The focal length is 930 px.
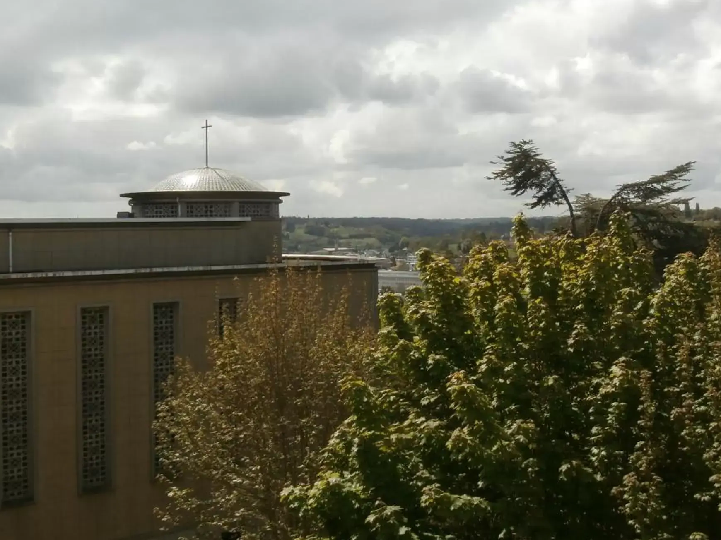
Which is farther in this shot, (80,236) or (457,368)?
(80,236)

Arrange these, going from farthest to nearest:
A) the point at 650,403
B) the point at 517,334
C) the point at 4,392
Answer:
the point at 4,392 → the point at 517,334 → the point at 650,403

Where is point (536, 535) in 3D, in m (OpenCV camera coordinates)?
(2.12, 3.18, 11.25)

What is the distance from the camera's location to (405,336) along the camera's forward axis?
15.1 m

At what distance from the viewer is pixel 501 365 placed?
41.7 ft

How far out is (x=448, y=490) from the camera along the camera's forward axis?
41.4ft

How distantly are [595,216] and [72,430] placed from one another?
1896 cm

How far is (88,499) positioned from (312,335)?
35.2ft

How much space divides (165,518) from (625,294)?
13.1 meters

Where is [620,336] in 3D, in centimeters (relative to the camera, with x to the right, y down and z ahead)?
(354, 91, 1249)

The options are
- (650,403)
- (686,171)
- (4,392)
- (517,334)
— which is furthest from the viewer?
(686,171)

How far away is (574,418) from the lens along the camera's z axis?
1217cm

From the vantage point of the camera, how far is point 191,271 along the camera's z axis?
29737mm

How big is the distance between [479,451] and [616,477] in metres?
1.68

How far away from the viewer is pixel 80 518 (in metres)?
28.0

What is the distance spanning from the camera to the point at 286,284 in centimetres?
2378

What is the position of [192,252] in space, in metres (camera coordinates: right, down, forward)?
(-5.77, -0.63, 32.74)

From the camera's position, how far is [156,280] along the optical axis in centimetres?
2914

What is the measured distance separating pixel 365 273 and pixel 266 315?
43.2 ft

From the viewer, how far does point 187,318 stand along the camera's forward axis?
29.8m

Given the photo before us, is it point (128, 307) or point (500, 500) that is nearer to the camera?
point (500, 500)

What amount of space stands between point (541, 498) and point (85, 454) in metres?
19.7

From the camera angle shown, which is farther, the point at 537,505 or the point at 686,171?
the point at 686,171
